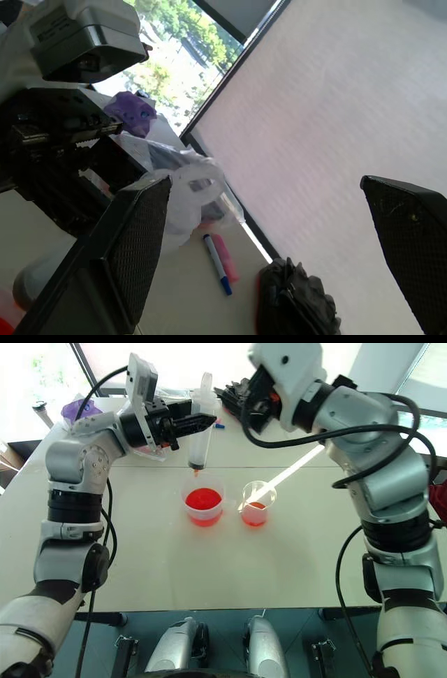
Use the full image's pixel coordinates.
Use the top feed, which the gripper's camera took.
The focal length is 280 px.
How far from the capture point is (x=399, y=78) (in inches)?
26.91

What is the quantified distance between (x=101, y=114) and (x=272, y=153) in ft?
2.453

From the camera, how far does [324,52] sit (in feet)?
2.591

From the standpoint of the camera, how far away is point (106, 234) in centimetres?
6.4

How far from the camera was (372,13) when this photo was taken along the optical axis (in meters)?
0.721

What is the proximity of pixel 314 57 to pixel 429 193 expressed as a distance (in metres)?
0.831

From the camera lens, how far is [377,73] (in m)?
0.711

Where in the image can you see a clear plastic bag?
(184, 188)

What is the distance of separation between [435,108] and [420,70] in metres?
0.099

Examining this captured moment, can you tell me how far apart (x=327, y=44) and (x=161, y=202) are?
2.771ft

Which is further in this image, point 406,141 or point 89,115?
point 406,141

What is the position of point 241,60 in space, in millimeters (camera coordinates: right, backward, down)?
(71, -929, -367)

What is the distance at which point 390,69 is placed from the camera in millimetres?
694

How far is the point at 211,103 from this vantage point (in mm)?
1038

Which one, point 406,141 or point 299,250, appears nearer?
point 406,141

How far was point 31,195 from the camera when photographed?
0.496 feet

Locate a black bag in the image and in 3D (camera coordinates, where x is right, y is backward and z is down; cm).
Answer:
[293,299], at (12.7, -48.5, 22.8)

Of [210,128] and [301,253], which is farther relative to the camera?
[210,128]

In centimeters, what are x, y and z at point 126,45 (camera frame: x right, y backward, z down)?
(-4.5, -13.0, -5.9)

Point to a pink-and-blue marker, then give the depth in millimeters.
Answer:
[218,263], 530 millimeters
